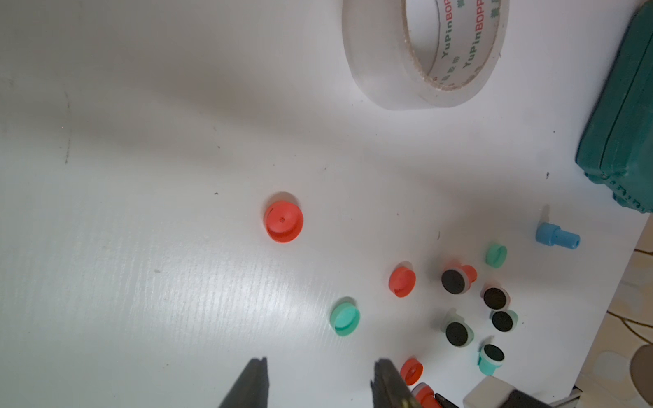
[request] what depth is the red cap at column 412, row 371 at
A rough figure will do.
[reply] 295 millimetres
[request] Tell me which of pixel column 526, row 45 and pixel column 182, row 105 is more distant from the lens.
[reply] pixel column 526, row 45
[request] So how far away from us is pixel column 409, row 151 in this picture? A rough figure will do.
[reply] 228 millimetres
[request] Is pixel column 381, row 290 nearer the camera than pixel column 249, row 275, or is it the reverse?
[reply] pixel column 249, row 275
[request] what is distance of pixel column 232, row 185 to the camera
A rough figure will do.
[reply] 169 millimetres
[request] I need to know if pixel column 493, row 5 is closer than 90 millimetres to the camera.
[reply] no
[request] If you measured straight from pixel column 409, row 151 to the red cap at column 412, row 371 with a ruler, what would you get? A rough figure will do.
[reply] 224 millimetres
